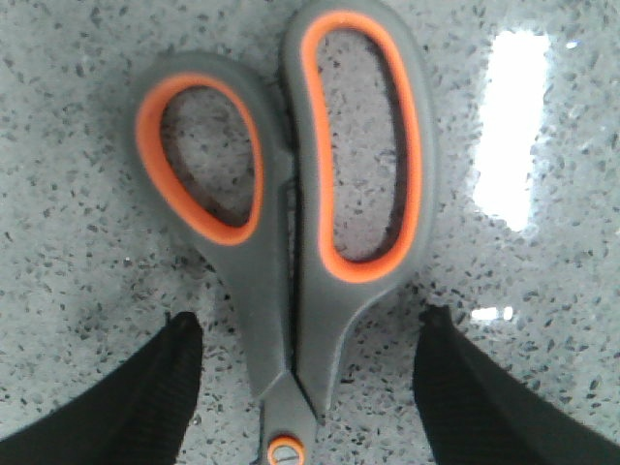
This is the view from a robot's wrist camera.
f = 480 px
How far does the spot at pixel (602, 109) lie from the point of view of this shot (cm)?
11.5 centimeters or so.
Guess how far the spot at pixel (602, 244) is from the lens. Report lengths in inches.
The spot at pixel (602, 244) sits about 4.8 inches away.
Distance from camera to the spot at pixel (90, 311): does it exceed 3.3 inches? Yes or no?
Yes.
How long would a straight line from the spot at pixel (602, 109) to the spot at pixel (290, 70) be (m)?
About 0.075 meters.
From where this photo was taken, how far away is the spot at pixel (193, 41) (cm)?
It's 12.3 centimeters away.
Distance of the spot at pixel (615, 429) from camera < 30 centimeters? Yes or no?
Yes.
